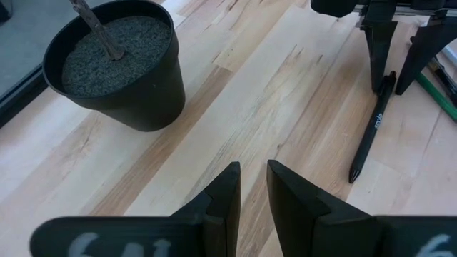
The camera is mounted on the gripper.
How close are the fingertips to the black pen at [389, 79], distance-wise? Close to 24 cm.
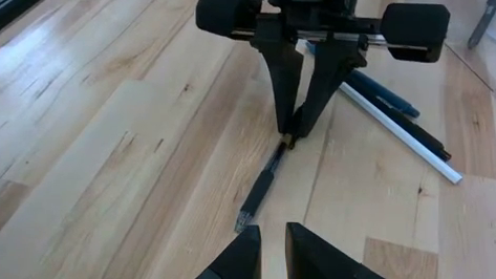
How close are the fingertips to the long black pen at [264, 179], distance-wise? Close to 16 cm.
